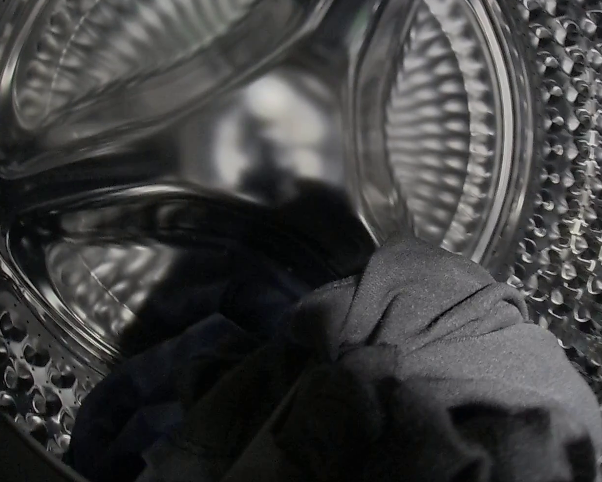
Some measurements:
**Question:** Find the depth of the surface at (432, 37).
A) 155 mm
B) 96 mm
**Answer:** A

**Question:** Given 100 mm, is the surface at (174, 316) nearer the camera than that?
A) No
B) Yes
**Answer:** A

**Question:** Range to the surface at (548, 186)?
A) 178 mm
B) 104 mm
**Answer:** A

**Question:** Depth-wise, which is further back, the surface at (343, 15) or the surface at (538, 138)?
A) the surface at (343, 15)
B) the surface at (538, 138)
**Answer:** B

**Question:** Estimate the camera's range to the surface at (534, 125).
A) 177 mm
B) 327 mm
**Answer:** A

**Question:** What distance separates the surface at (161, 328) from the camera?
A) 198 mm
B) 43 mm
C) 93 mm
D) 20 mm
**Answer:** A

